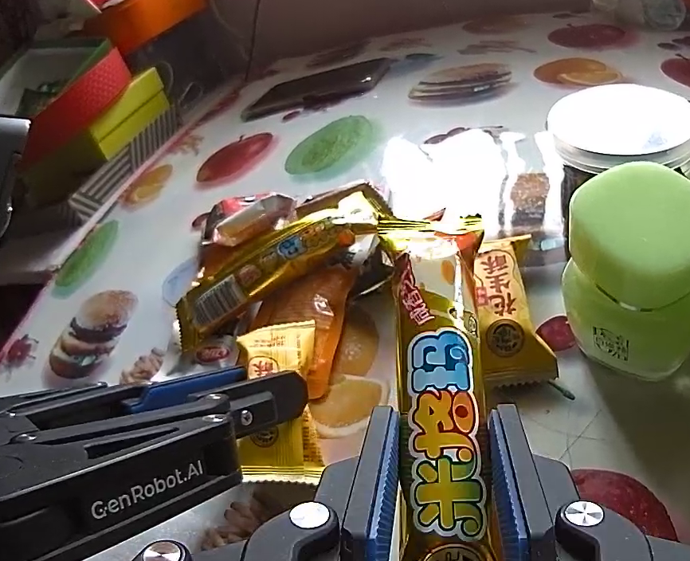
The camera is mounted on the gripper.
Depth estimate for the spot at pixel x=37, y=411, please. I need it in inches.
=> 5.7 in
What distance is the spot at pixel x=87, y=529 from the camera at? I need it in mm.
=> 81 mm
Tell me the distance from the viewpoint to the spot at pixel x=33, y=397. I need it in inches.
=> 6.2 in
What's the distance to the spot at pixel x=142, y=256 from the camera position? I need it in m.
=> 0.389 m
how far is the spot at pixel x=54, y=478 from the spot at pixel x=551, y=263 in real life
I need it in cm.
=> 21.2 cm
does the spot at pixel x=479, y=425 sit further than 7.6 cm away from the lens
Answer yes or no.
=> yes
